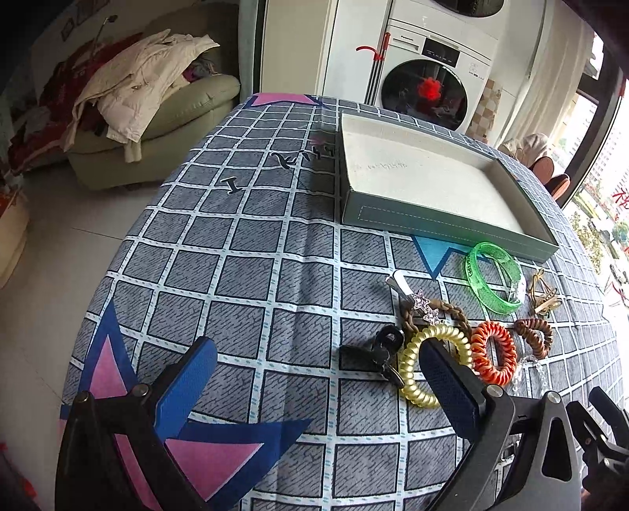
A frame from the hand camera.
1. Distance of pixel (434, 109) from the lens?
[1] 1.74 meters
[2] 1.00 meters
2
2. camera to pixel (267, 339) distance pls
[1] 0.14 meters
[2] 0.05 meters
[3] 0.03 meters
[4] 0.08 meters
1
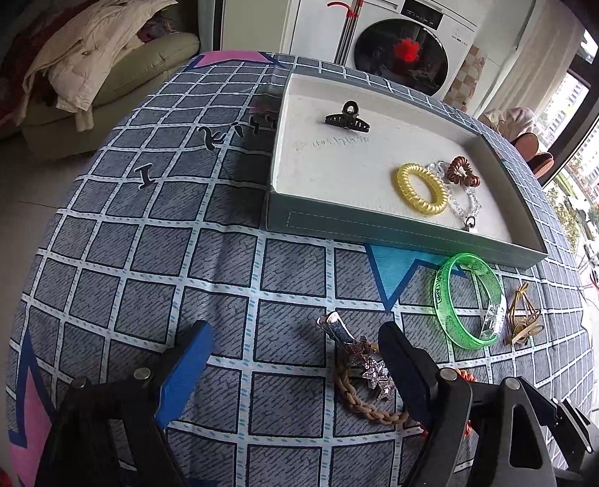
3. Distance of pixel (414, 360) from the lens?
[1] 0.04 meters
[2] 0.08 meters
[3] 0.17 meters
2
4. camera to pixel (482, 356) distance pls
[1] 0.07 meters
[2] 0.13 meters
2
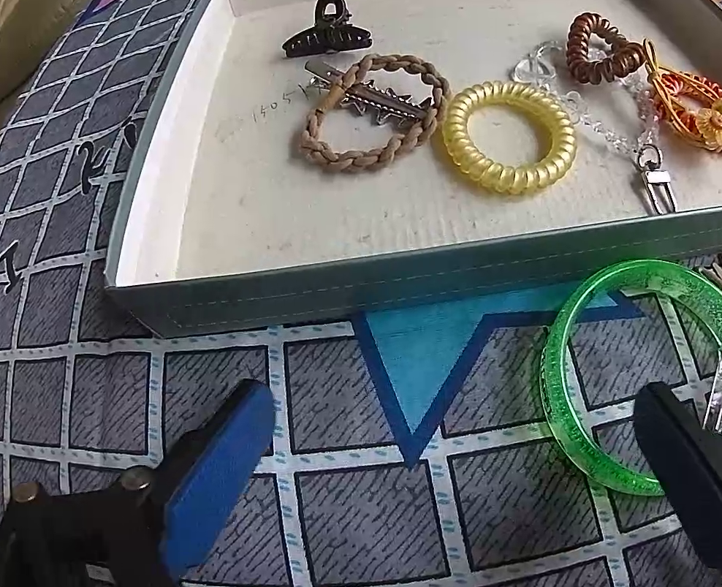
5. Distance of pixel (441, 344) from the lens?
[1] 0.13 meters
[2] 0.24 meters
1
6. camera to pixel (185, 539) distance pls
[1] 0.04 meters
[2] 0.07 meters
2
